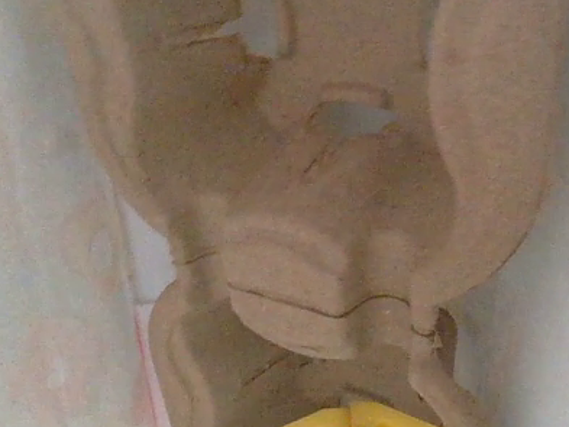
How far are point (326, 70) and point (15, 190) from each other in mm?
125

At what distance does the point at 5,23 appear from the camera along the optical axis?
188 millimetres

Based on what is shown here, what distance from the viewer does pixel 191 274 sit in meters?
0.15

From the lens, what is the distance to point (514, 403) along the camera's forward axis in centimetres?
21.0

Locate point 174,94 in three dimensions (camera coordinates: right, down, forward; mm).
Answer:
(-27, -29, 142)

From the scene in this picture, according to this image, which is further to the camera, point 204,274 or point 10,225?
point 10,225

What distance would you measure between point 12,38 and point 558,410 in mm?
235

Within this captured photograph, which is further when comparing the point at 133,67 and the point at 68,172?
the point at 68,172

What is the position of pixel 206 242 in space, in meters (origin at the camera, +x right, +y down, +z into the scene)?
(-0.020, 0.008, 0.150)

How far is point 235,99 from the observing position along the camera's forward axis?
150mm

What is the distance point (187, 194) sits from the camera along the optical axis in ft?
0.49

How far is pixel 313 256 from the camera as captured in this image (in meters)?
0.12

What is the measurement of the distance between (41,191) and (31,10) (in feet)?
0.20

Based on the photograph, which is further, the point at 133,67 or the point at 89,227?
the point at 89,227

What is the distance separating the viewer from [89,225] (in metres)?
0.21

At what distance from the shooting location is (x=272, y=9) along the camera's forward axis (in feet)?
0.48

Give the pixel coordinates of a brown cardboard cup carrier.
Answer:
[313,162]

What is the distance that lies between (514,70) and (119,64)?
88 millimetres
